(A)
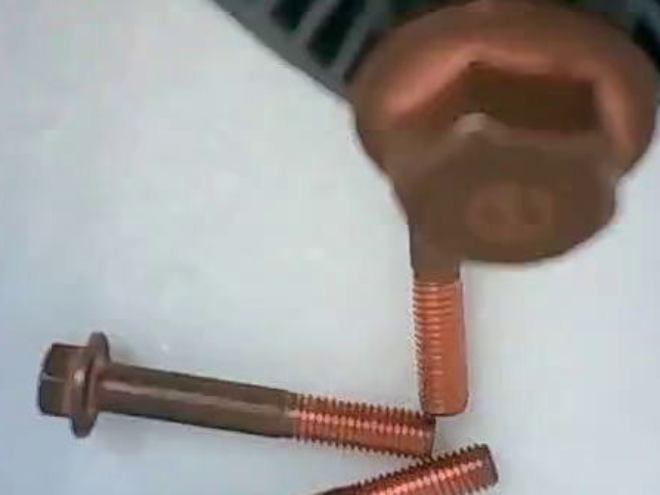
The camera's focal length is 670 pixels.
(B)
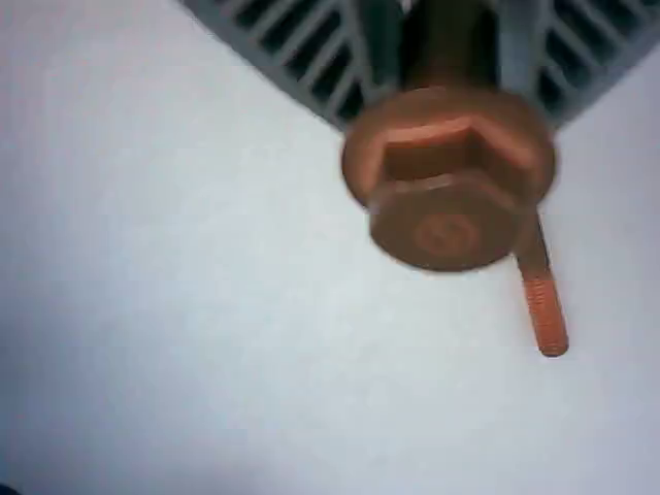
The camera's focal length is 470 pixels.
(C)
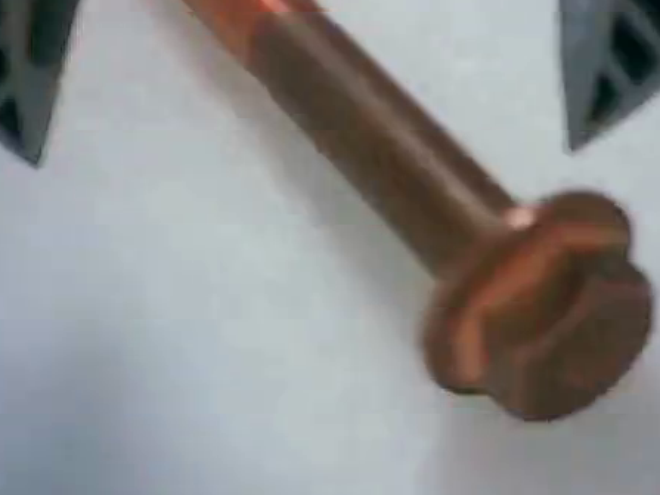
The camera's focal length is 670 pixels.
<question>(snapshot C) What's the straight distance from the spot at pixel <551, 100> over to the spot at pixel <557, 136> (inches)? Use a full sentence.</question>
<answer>The spot at pixel <551, 100> and the spot at pixel <557, 136> sit about 0.3 inches from each other.</answer>
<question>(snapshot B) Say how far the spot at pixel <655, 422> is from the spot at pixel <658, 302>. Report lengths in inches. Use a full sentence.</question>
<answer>The distance separating the spot at pixel <655, 422> and the spot at pixel <658, 302> is roughly 2.7 inches.</answer>
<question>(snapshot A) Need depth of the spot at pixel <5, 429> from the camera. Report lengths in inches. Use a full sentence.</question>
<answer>The distance from the camera to the spot at pixel <5, 429> is 9.9 inches.</answer>
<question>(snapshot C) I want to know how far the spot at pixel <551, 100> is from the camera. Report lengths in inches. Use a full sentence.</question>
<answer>The scene depth at the spot at pixel <551, 100> is 4.9 inches.</answer>
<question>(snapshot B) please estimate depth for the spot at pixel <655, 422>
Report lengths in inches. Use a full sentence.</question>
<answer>The camera is separated from the spot at pixel <655, 422> by 10.4 inches.</answer>
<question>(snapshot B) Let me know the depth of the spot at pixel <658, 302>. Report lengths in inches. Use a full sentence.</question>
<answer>The spot at pixel <658, 302> appears at a camera distance of 10.9 inches.</answer>
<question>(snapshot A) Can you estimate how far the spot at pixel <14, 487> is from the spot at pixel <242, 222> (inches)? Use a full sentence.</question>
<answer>The distance from the spot at pixel <242, 222> to the spot at pixel <14, 487> is 5.2 inches.</answer>
